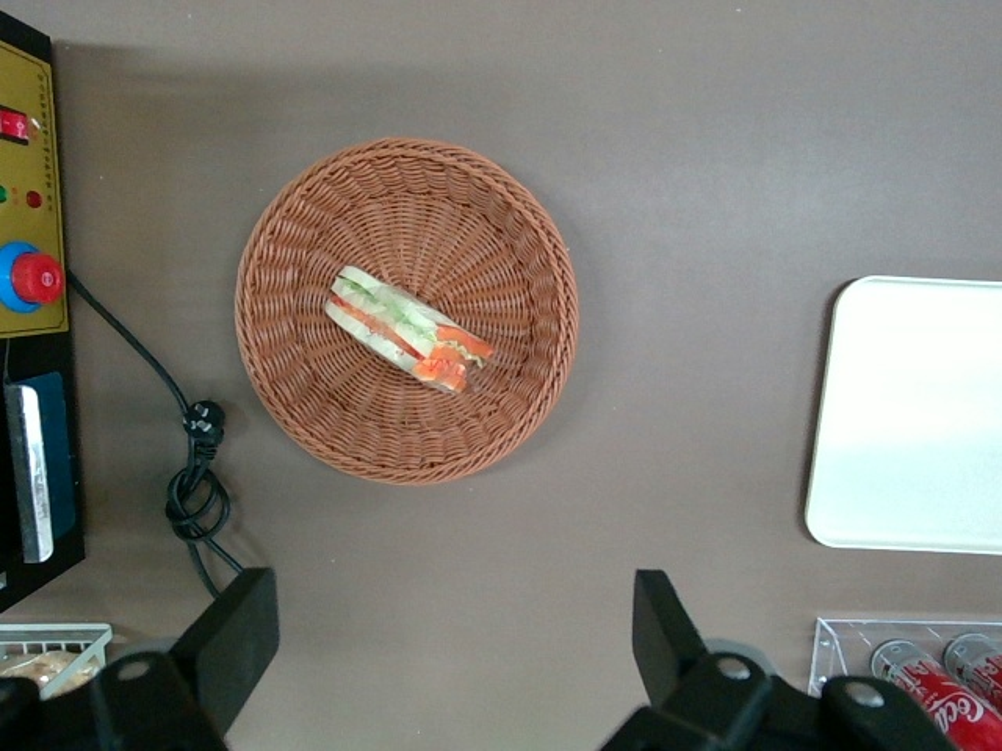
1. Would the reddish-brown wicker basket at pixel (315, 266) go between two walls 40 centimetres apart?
Yes.
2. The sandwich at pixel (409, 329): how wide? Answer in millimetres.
Approx. 51 millimetres.
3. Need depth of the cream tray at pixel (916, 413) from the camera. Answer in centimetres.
Approx. 58.0 centimetres.
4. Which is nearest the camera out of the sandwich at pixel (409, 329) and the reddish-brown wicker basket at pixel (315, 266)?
The sandwich.
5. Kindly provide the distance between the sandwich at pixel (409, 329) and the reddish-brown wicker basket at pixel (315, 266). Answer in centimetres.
Approx. 15.0 centimetres.
